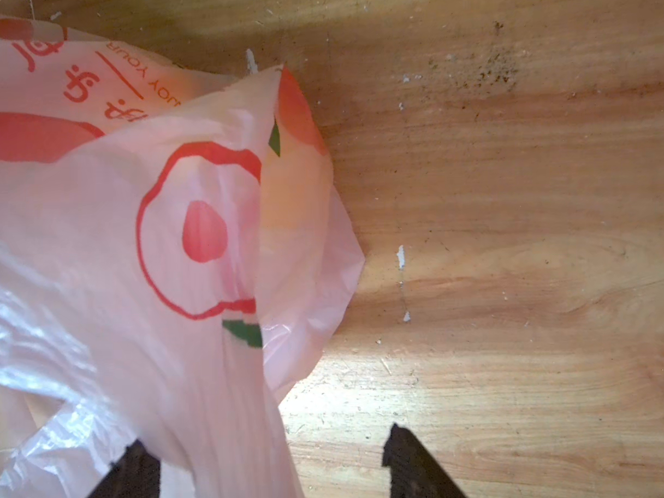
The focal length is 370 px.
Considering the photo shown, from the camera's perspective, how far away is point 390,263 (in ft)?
0.744

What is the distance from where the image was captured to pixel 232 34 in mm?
229

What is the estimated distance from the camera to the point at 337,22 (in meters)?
0.223

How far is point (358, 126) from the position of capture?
225 millimetres

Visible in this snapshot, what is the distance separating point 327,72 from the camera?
225 millimetres

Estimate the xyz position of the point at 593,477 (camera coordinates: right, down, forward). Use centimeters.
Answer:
(13.6, 11.4, 22.1)

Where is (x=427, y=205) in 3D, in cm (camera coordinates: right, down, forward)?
(5.3, -2.4, 22.3)

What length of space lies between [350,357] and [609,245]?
14.8 centimetres

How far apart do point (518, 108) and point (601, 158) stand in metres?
0.047

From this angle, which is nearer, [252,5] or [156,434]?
[156,434]

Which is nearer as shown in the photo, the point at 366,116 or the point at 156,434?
the point at 156,434

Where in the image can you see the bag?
(217, 375)

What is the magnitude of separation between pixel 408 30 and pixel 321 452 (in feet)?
0.802

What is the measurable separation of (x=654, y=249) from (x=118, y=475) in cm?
25.4

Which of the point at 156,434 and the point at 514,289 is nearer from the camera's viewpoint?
the point at 156,434

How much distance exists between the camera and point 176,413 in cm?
9.0

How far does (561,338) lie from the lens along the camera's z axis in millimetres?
220

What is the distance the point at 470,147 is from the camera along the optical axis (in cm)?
22.0
